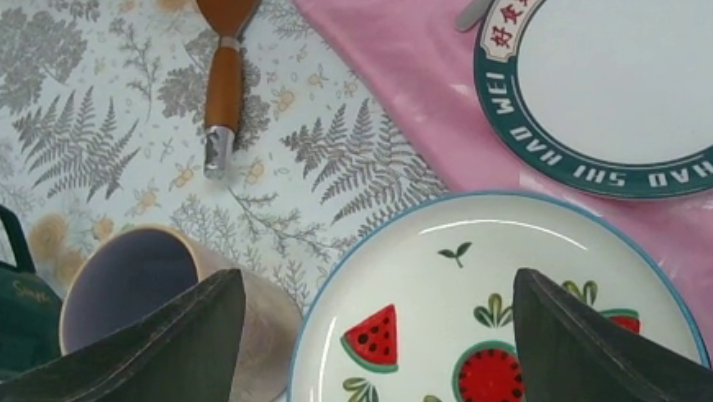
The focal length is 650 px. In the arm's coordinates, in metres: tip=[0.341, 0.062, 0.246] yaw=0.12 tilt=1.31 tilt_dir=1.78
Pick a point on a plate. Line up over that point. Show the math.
Plate: at (661, 48)
Where the gripper would land: (505, 396)
Gap right in the picture ≈ 0.105 m
Gap up in the picture ≈ 0.202 m
Picture right, in the arm's axes = (cos(yaw), sin(yaw)) = (cos(0.12), sin(0.12)) = (0.993, 0.120)
Picture up, in the arm's axes = (-sin(yaw), cos(yaw)) = (-0.120, 0.993)
Move = gap right × picture right + gap up × picture up = 0.105 × (0.993, 0.120) + 0.202 × (-0.120, 0.993) = (0.080, 0.213) m
New position = tip + move = (0.341, 0.062) + (0.080, 0.213) = (0.421, 0.275) m
Distance to move = √(0.080² + 0.213²) = 0.228 m
Lined up already (within 0.02 m)? 0.228 ≥ 0.02, so no
